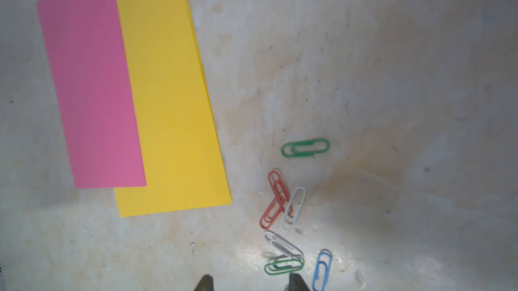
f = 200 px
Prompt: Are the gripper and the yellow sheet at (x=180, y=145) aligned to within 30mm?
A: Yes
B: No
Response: B

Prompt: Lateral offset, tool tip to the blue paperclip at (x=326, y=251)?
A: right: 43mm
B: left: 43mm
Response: A

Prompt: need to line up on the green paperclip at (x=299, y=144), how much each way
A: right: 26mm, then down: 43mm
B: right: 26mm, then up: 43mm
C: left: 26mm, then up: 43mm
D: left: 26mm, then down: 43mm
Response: B

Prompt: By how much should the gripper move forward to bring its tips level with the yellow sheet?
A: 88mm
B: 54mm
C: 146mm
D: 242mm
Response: A

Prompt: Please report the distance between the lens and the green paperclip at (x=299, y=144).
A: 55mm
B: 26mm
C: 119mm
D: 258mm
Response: C

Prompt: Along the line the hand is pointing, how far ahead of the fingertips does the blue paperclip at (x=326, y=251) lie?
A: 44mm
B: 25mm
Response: B

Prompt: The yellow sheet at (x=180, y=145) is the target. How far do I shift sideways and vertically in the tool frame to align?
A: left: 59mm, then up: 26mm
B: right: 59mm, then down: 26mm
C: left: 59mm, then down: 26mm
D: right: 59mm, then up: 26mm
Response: A

